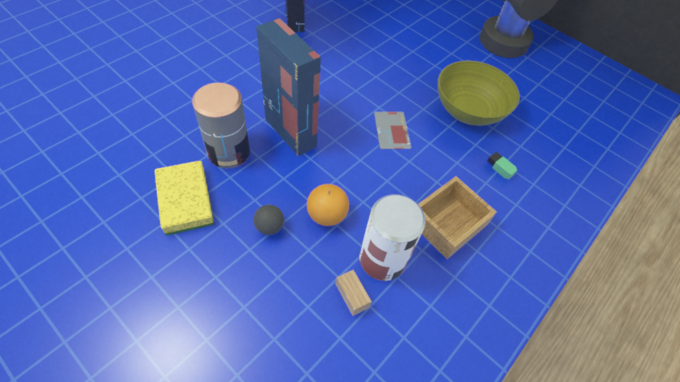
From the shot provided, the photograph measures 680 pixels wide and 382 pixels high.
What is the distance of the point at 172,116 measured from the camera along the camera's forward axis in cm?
72.3

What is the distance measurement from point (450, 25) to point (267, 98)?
1.597 ft

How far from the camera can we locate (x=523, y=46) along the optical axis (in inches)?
33.85

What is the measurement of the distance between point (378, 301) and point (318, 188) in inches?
6.84

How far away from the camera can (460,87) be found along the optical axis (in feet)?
2.631

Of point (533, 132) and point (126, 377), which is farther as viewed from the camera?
point (533, 132)

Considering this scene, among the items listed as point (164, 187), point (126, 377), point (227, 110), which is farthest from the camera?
point (164, 187)

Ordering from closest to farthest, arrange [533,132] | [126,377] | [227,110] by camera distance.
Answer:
[126,377]
[227,110]
[533,132]

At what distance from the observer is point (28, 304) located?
0.534 metres

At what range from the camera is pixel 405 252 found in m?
0.513

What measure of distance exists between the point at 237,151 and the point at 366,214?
21.6 centimetres

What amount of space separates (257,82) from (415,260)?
0.433 meters

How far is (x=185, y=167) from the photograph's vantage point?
0.636m

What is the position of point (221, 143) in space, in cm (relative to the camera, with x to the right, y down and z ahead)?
(-17.0, -6.8, 61.7)

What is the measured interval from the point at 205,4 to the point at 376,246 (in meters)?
0.686

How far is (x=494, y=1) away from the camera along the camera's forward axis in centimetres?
100.0

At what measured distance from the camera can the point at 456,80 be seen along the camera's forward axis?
0.797 metres

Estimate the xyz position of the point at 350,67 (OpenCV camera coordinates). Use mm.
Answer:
(20, -239, 827)

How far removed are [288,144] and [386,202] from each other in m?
0.255

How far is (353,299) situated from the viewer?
542mm

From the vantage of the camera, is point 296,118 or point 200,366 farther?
point 296,118

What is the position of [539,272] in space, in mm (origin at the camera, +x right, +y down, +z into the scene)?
(288, 118, 609)

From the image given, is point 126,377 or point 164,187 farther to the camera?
point 164,187
